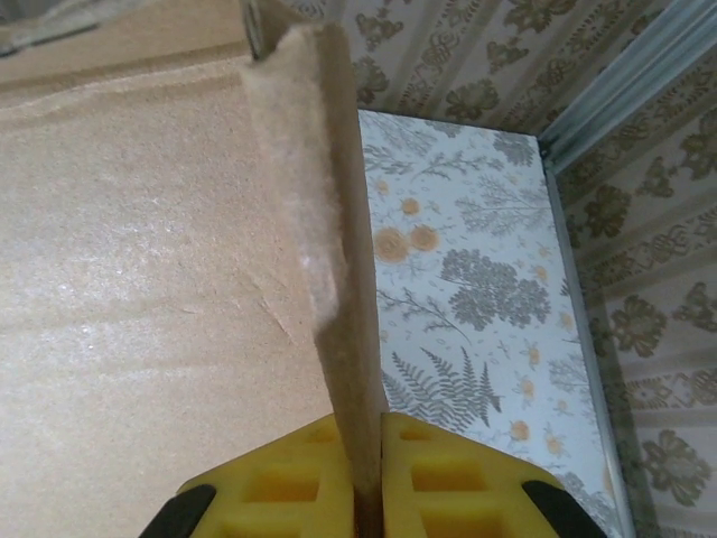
Roughly how much farther back than the surface at <291, 364> is the surface at <30, 498> in centimeters? 2.6 centimeters.
Roughly how much farther back than the surface at <117, 179> is the surface at <608, 37> in centimeters? 31.4 centimeters.
Roughly how much farther back than the surface at <419, 509> is the surface at <139, 95> in centimeters? 6.6 centimeters.
Find the distance between the surface at <658, 37> and the camera. (Unit: centimeters) Approximately 43.3 centimeters.
